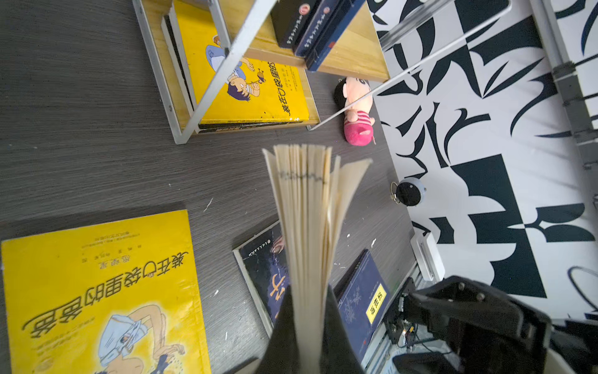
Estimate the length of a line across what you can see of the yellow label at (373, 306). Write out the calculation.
Real size ~ 8.7 cm
Endpoints: (368, 319), (383, 288)
Apparent size = sqrt((383 - 368)**2 + (319 - 288)**2) = 34 px
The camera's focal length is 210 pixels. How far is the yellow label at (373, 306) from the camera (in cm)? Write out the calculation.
Distance from the camera = focal length * real size / apparent size = 210 * 8.7 / 34 = 53.7 cm
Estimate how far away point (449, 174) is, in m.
0.731
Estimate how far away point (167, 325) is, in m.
0.243
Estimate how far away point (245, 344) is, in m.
0.308
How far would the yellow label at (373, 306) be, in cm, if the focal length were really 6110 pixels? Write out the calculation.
Distance from the camera = focal length * real size / apparent size = 6110 * 8.7 / 34 = 1563.4 cm
